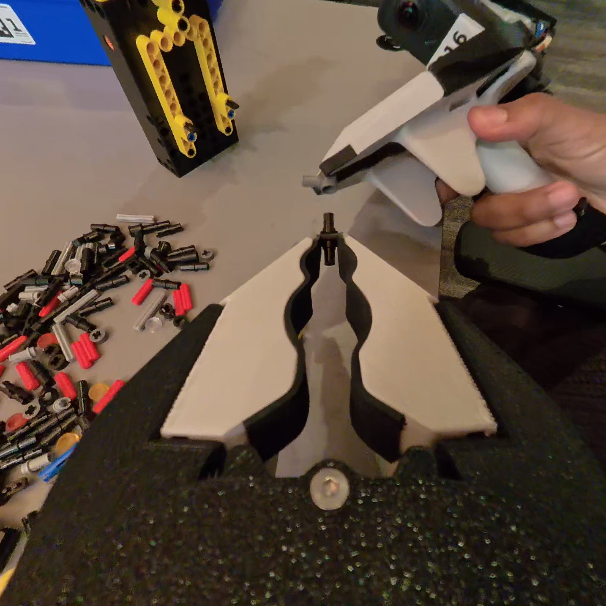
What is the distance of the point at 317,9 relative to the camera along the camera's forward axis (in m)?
0.35

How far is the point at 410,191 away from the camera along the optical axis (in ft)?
0.59

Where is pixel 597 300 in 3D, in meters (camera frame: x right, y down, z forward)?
(0.261, -0.003, 0.278)

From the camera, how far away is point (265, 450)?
7.5cm

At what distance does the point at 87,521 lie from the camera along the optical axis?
5.8cm

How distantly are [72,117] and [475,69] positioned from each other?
0.982 ft

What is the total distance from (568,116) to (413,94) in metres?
0.08

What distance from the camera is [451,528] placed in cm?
4.9

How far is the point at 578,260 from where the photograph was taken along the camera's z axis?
0.966 feet

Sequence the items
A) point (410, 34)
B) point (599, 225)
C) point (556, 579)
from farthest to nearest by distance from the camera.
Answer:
point (410, 34), point (599, 225), point (556, 579)

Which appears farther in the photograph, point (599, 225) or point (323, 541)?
point (599, 225)

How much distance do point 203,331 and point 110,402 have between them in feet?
0.08

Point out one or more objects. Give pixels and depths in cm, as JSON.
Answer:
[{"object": "grey table", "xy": [286, 64], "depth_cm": 30.7}, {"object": "small black pin", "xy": [328, 224], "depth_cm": 14.8}, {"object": "small grey connector", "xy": [313, 182], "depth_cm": 14.3}]

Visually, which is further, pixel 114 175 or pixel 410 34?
pixel 114 175

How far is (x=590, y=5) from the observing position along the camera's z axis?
1772 millimetres

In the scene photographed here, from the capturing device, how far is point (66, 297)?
0.20 m

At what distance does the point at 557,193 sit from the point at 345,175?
11.2cm

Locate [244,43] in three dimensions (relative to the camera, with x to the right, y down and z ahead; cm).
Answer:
(-5.7, -26.3, 32.5)
